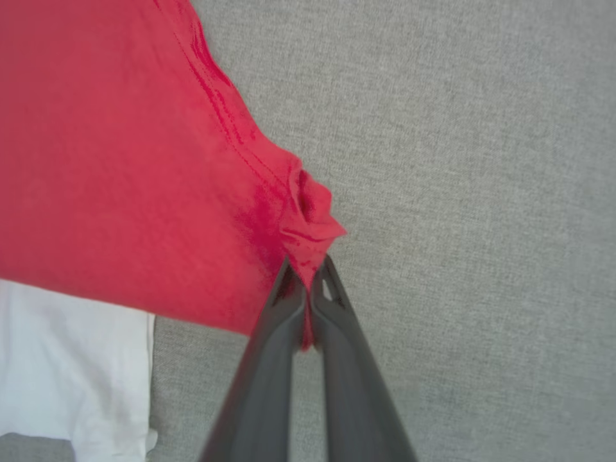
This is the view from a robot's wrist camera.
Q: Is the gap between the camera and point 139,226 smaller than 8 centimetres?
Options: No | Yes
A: No
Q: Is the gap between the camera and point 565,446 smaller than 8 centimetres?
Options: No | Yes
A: No
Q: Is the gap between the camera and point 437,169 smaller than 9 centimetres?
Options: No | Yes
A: No
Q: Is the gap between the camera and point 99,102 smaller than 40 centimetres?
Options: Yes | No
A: Yes
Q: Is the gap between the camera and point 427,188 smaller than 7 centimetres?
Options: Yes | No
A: No
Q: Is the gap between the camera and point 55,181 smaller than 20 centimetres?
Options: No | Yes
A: Yes
